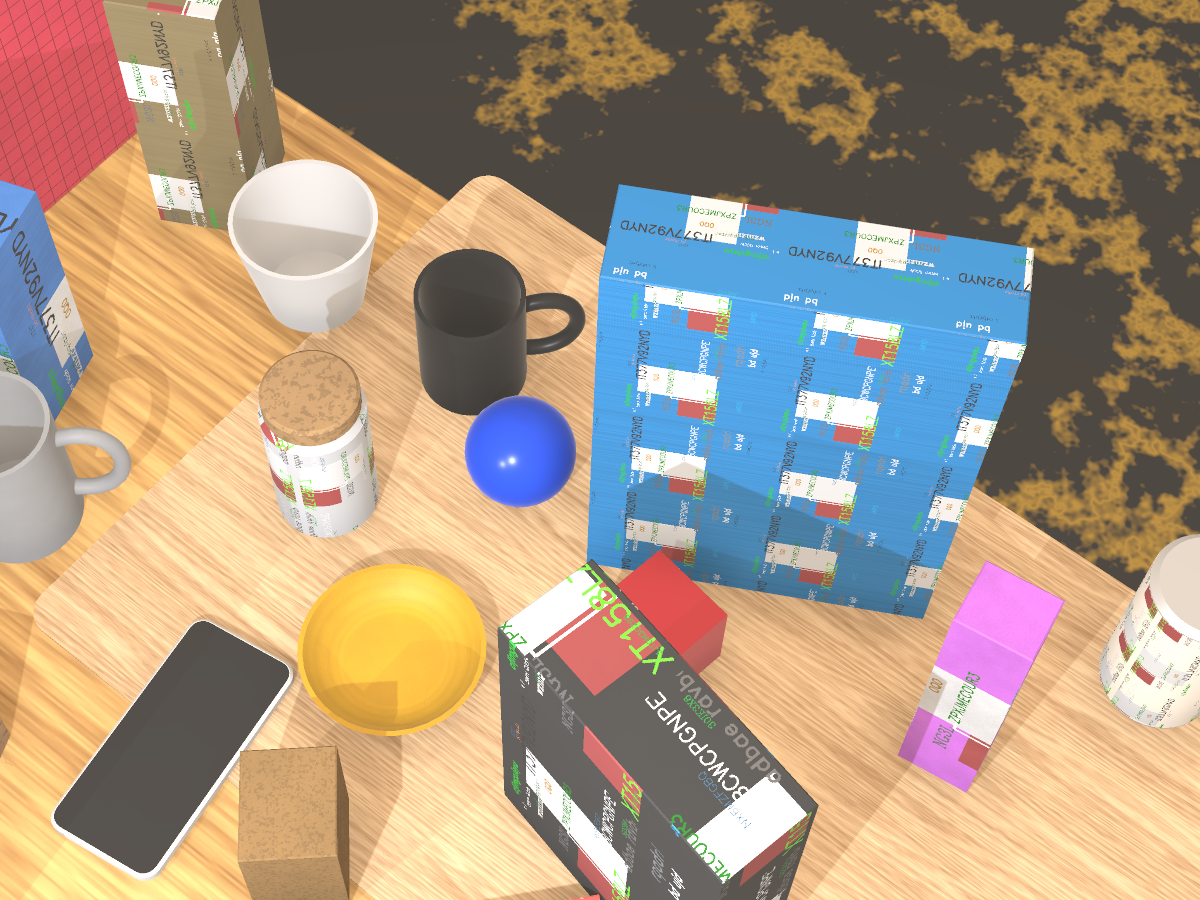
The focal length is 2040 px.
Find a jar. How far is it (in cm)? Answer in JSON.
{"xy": [318, 443], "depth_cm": 112.3}
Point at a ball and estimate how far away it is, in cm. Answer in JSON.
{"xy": [520, 451], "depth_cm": 118.1}
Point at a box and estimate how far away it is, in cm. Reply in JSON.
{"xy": [978, 674], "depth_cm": 103.3}
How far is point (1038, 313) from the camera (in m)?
2.073
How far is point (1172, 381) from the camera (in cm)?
203.5
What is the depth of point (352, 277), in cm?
124.5
